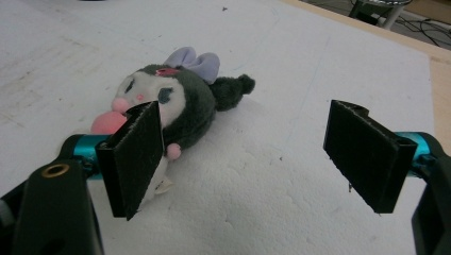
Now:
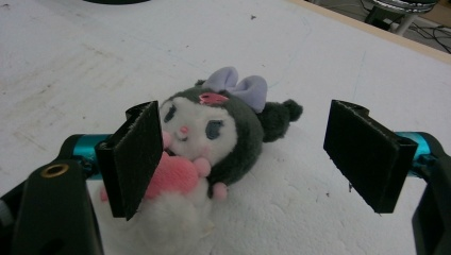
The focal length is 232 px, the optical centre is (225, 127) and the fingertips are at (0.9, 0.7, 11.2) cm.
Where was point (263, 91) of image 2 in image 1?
[214, 65]
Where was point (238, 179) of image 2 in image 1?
[193, 142]
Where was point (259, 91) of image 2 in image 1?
[210, 65]
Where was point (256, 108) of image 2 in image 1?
[208, 80]
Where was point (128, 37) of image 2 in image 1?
[104, 29]
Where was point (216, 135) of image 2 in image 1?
[167, 100]
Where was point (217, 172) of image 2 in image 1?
[169, 132]
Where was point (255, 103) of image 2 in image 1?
[206, 75]
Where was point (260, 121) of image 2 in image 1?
[211, 91]
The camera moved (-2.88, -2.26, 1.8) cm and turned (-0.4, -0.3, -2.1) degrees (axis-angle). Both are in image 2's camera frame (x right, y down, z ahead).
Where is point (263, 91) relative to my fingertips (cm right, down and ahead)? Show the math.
Match in image 1: (214, 65)
Lens distortion: small
With the camera's turn undone = (214, 65) rotated by (0.4, 0.3, 2.1) degrees = (218, 63)
Shift in x = 218 - 263 = -45 px
Pixels from centre = 218 - 225 = -7 px
Depth = (focal length * move right - pixels from centre * move ahead) / shift = (232 * (-2.88) - (-7) * 1.8) / (-45) = (-668.16 - (-12.6)) / (-45) = -655.56 / (-45) = 14.6 cm
Right of the camera = (x - centre x) * depth / focal length = (263 - 225) * 14.6 / 232 = 2.4 cm
Down from the camera = (y - centre y) * depth / focal length = (91 - 127) * 14.6 / 232 = -2.3 cm
From the fingertips = (right, down, depth) - fingertips = (2.4, -2.3, 14.6) - (0.9, 0.7, 11.2) = (1.5, -3.0, 3.4) cm
Is that point where the fingertips would close? no
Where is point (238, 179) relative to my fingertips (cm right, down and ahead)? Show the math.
Match in image 1: (193, 142)
Lens distortion: small
With the camera's turn undone = (193, 142) rotated by (0.4, 0.3, 2.1) degrees = (194, 139)
Shift in x = 194 - 238 = -44 px
Pixels from centre = 194 - 225 = -31 px
Depth = (focal length * move right - pixels from centre * move ahead) / shift = (232 * (-2.88) - (-31) * 1.8) / (-44) = (-668.16 - (-55.8)) / (-44) = -612.36 / (-44) = 13.9 cm
Right of the camera = (x - centre x) * depth / focal length = (238 - 225) * 13.9 / 232 = 0.8 cm
Down from the camera = (y - centre y) * depth / focal length = (179 - 127) * 13.9 / 232 = 3.1 cm
From the fingertips = (right, down, depth) - fingertips = (0.8, 3.1, 13.9) - (0.9, 0.7, 11.2) = (-0.1, 2.4, 2.7) cm
Is that point where the fingertips would close? no
